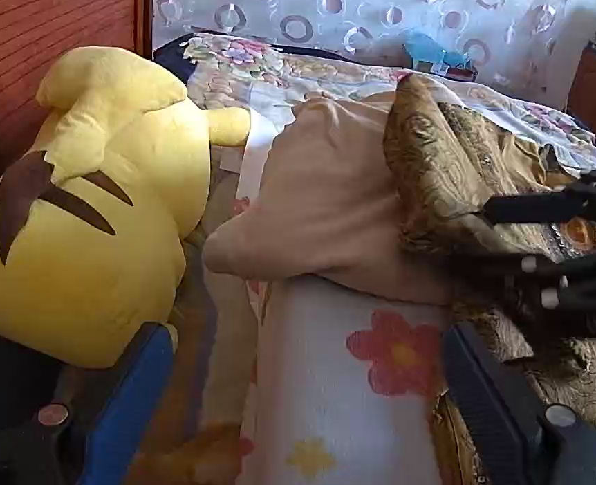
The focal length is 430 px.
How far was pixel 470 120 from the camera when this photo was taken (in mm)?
299

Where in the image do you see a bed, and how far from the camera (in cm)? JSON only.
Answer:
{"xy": [372, 79], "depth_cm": 117.9}

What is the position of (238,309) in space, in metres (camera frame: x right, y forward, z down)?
(-0.068, 0.479, 0.076)

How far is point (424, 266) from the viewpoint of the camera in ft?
0.713

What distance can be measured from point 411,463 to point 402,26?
1.940 m

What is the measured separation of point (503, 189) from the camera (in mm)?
266

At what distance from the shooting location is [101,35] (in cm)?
77.2

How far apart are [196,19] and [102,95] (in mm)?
1650

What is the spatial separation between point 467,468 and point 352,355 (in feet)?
0.243

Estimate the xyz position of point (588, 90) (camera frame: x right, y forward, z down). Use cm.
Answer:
(144.7, 167.2, -74.1)

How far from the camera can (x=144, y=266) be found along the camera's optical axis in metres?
0.370

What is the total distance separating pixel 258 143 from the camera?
1.916ft

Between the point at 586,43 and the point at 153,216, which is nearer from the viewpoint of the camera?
the point at 153,216

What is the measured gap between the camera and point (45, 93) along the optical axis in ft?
1.227

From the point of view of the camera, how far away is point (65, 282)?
0.997ft

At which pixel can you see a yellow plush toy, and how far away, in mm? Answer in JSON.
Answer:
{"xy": [90, 207], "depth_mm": 339}

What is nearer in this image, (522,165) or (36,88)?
(522,165)

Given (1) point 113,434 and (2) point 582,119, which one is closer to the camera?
(1) point 113,434

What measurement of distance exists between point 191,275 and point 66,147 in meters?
0.234
